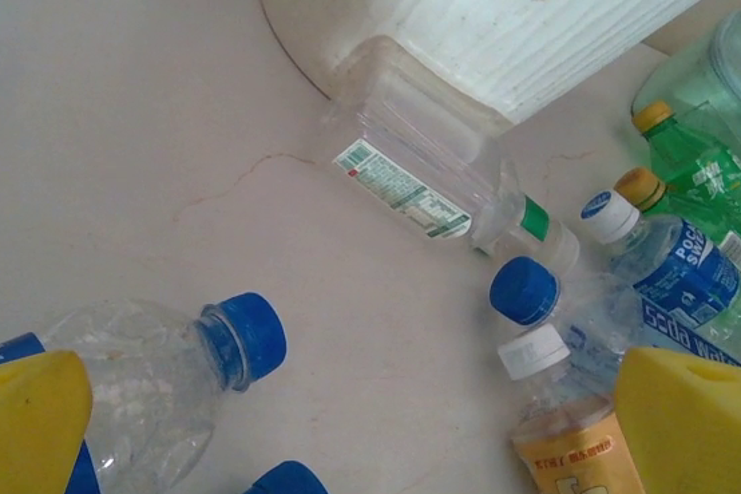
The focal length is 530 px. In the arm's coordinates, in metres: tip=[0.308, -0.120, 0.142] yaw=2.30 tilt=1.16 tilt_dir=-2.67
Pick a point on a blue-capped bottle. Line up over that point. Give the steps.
Blue-capped bottle: pixel (161, 366)
Going straight down, the gripper lands at: (207, 453)
Error right in the picture: about -0.020 m
Error up in the picture: about 0.019 m
Picture right, in the arm's axes = (cos(yaw), sin(yaw)) = (cos(2.30), sin(2.30)) = (-0.666, 0.746)
Picture up, in the arm's axes = (-sin(yaw), cos(yaw)) = (-0.746, -0.666)
Move = error right * picture right + error up * picture up = -0.020 * (-0.666, 0.746) + 0.019 * (-0.746, -0.666) = (-0.001, -0.028) m
Goal = tip + move = (0.308, -0.120) + (-0.001, -0.028) = (0.307, -0.148) m
Distance to move = sqrt((-0.001)^2 + (-0.028)^2) = 0.028 m
Lined up to begin with (within 0.02 m)? 0.028 >= 0.02, so no
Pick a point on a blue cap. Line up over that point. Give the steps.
Blue cap: pixel (523, 289)
Going straight down, the gripper lands at: (207, 453)
Error right in the picture: about 0.148 m
Error up in the picture: about 0.085 m
Picture right, in the arm's axes = (cos(yaw), sin(yaw)) = (cos(2.30), sin(2.30)) = (-0.666, 0.746)
Picture up, in the arm's axes = (-sin(yaw), cos(yaw)) = (-0.746, -0.666)
Move = error right * picture right + error up * picture up = 0.148 * (-0.666, 0.746) + 0.085 * (-0.746, -0.666) = (-0.162, 0.054) m
Goal = tip + move = (0.308, -0.120) + (-0.162, 0.054) = (0.146, -0.066) m
Distance to move = sqrt((-0.162)^2 + 0.054^2) = 0.171 m
Lined up to begin with (within 0.02 m)? 0.171 >= 0.02, so no
